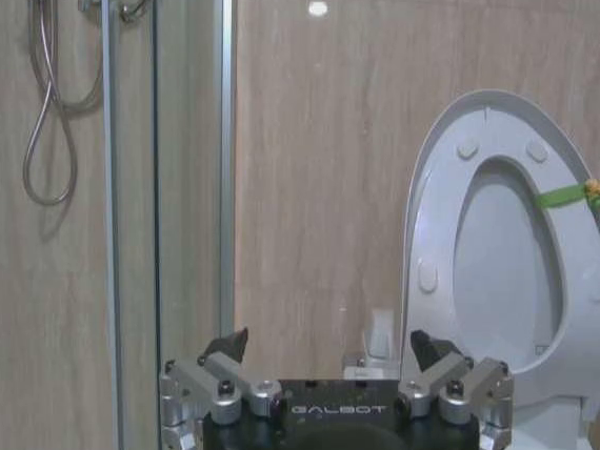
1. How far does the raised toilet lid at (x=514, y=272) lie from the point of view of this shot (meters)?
0.658
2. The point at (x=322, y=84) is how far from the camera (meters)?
0.931
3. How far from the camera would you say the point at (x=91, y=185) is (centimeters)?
99.3
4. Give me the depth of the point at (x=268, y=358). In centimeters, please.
99.2
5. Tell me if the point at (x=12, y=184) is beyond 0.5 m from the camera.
Yes
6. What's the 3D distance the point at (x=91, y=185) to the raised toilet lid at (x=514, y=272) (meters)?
1.088
